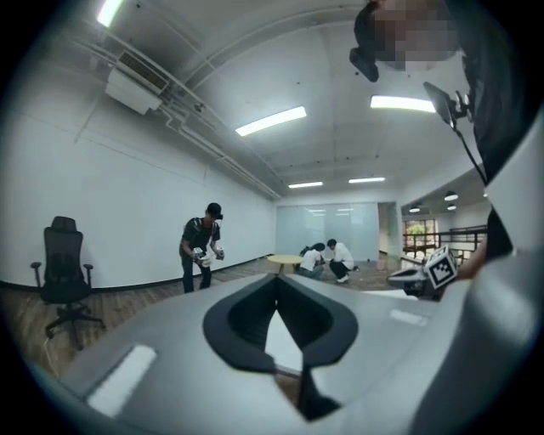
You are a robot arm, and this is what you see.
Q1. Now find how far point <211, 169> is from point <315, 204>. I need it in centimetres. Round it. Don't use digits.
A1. Three hundred sixty-eight centimetres.

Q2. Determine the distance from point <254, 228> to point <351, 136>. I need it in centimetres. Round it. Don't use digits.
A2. Three hundred seventy-three centimetres.

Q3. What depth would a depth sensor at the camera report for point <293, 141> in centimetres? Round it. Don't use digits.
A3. Three hundred six centimetres.

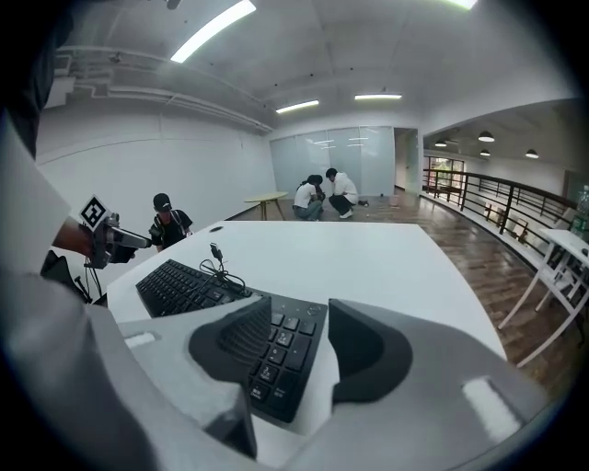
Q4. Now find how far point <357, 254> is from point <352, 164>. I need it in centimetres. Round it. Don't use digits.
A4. Four hundred twenty-eight centimetres.

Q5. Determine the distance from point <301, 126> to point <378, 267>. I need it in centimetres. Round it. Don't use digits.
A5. Four hundred seventy-six centimetres.

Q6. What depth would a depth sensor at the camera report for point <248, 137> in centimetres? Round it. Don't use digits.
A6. Three hundred twenty-seven centimetres.

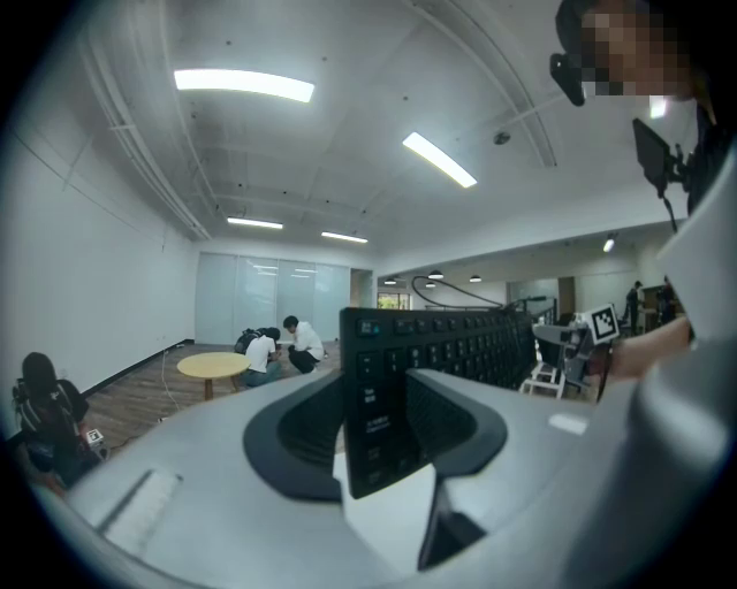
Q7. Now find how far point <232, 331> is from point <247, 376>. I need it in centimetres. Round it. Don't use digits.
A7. Two hundred forty centimetres.

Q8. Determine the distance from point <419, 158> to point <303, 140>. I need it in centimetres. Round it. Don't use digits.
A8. One hundred seventy-eight centimetres.

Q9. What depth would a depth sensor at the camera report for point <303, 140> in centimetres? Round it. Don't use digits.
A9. One hundred ninety-six centimetres.

